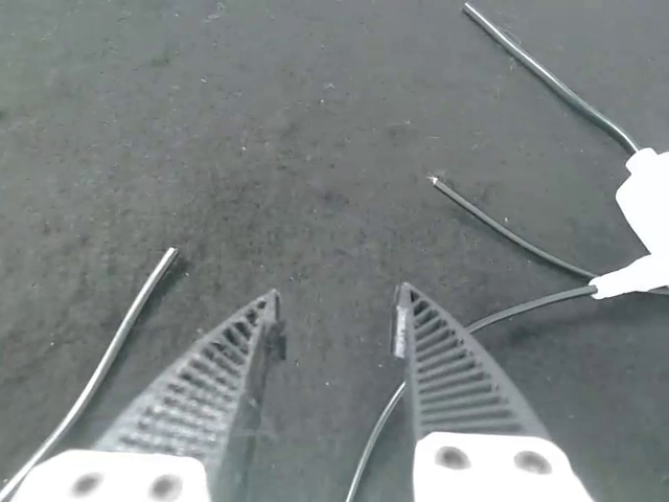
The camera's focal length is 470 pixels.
> From the camera, how far is the spot at (332,333)? No need to be exact.
Approx. 183 millimetres
> What is the distance between the camera and the spot at (539,39)? No need to be exact.
Approx. 250 millimetres
> Work out whether the spot at (194,265) or the spot at (161,29) is the more distant one.
The spot at (161,29)
> Can you tell how far the spot at (660,311) is from the camera? No need to be exact.
Approx. 181 millimetres
> If you measured straight from the spot at (398,160) to the spot at (481,223) with a ruler, what would you get? No need to be exact.
Approx. 47 millimetres
> If I'm looking through this camera, how far away is the spot at (481,223)? No need to be exact.
Approx. 202 millimetres
> What's the range from the camera to the spot at (398,160)? No need to be exact.
Approx. 219 millimetres
